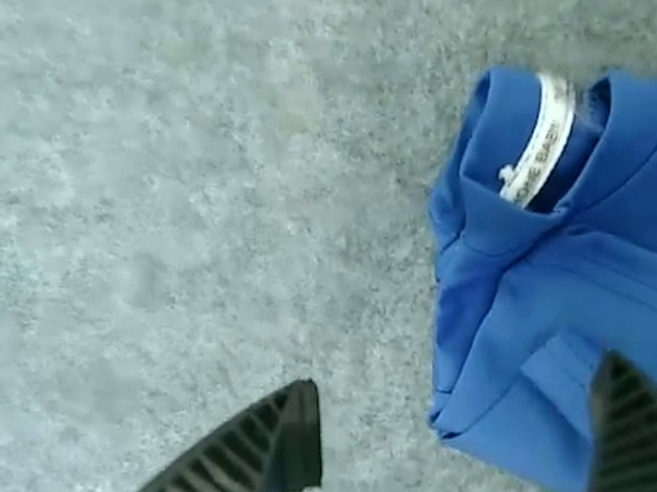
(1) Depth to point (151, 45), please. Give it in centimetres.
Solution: about 22.9 centimetres
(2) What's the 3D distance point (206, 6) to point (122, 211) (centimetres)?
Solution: about 7.1 centimetres
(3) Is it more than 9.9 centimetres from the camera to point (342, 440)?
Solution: yes
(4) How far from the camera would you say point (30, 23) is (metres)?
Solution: about 0.232 metres
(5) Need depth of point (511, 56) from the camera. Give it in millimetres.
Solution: about 219 millimetres
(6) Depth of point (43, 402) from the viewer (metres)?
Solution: about 0.245 metres
